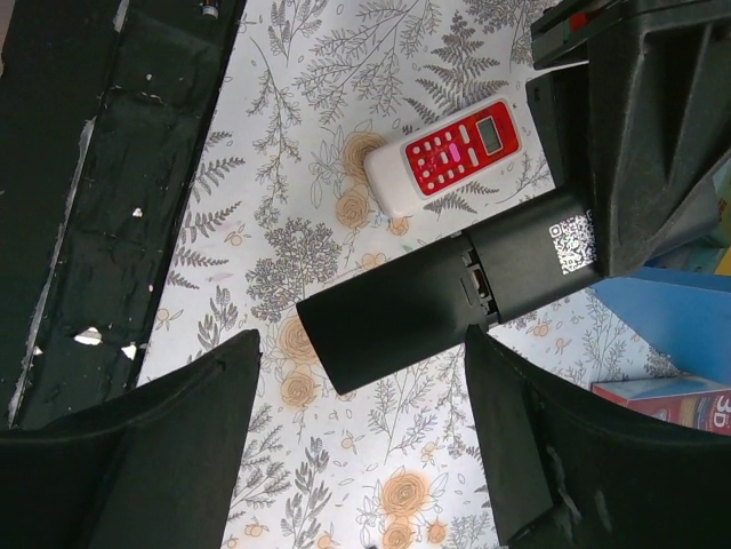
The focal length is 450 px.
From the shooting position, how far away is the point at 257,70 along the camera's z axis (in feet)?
1.02

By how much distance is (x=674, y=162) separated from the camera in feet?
0.48

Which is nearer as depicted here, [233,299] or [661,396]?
[233,299]

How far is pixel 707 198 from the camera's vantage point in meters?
0.16

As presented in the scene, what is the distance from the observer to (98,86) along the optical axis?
285mm

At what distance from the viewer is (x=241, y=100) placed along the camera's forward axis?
311 mm

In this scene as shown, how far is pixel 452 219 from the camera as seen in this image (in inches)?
14.65

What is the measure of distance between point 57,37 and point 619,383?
0.54 metres

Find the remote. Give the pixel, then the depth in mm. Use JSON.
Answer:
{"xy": [457, 292], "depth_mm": 161}

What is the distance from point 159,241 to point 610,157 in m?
0.28

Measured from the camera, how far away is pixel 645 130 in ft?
0.47

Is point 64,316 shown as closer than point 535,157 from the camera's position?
Yes

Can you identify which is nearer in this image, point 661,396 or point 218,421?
point 218,421

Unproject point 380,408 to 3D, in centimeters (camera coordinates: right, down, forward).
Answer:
(1.3, 10.8, 37.6)

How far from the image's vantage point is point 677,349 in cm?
42.2

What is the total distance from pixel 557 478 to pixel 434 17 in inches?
14.12

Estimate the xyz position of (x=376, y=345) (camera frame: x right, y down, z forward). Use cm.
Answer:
(0.4, 2.4, 16.1)

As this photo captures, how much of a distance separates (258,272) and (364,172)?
110mm
